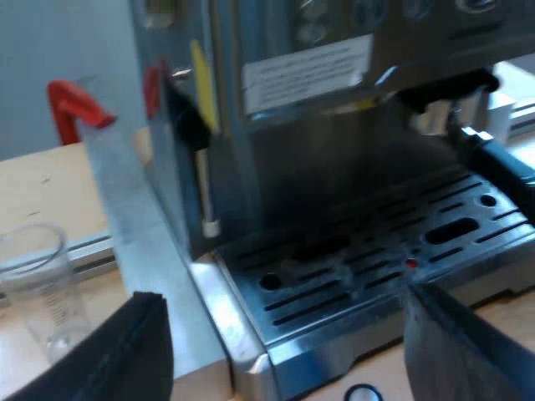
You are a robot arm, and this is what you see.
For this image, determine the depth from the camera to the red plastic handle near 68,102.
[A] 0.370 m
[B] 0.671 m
B
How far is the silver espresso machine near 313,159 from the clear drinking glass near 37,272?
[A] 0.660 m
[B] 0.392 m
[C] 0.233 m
C
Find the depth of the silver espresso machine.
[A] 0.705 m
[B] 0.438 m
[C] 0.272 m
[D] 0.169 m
B
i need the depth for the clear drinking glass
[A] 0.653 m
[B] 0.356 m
B
